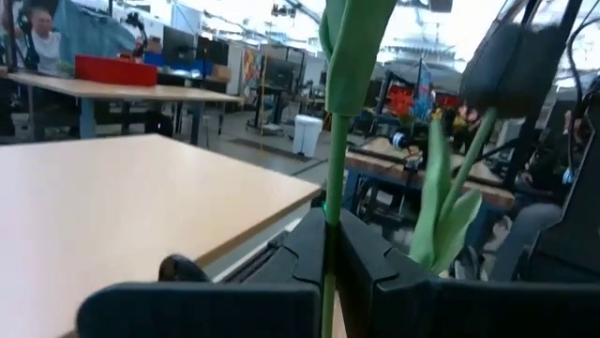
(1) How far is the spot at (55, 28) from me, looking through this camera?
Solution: Around 2609 mm.
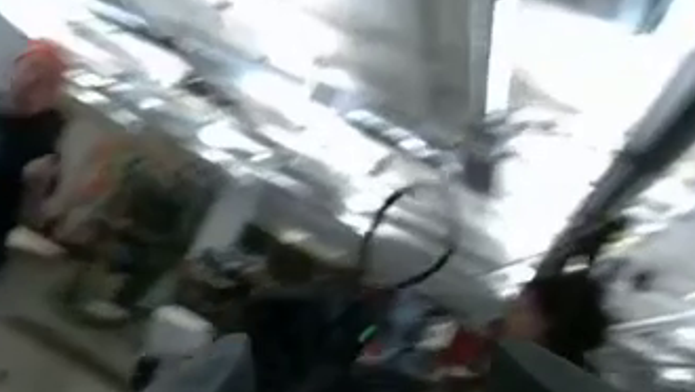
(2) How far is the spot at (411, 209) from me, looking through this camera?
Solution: Around 5732 mm.
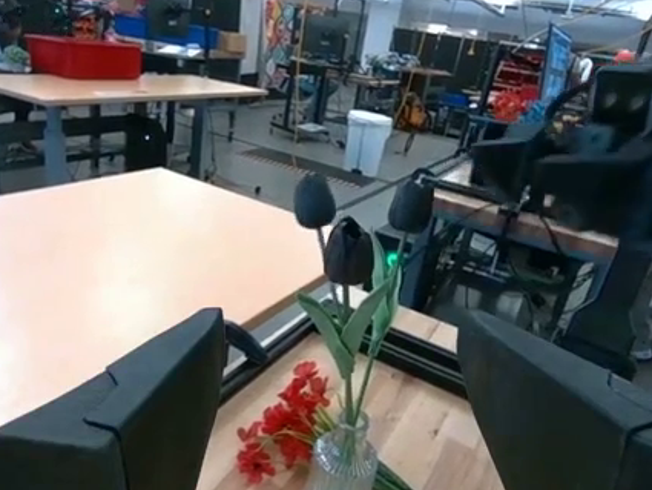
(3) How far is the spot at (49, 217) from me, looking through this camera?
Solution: Around 1019 mm.
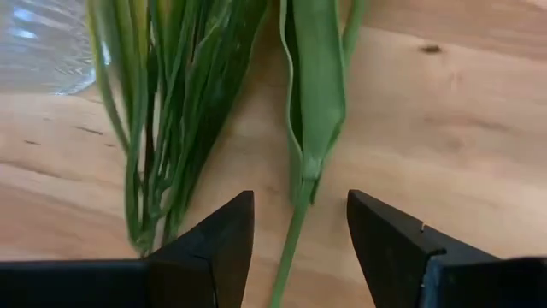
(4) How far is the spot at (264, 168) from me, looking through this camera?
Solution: Around 115 mm.
